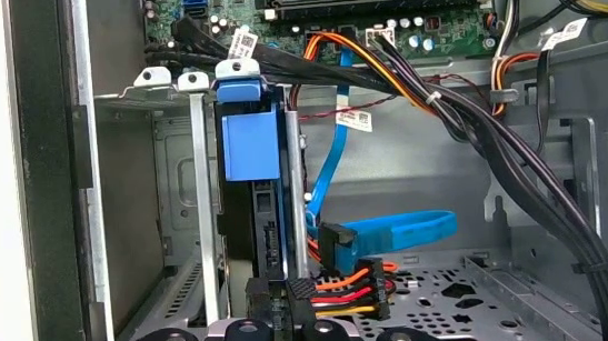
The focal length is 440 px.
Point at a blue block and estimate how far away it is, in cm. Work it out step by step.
Pixel: (250, 146)
Endpoints: (248, 115), (253, 180)
Apparent span = √((253 − 248)² + (180 − 115)²) = 65 px
Real span ≈ 2.6 cm
Distance from the camera = focal length × real span / apparent span = 440 × 2.6 / 65 = 17.6 cm
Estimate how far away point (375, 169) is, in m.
0.327
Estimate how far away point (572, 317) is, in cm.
22.8
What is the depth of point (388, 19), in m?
0.301
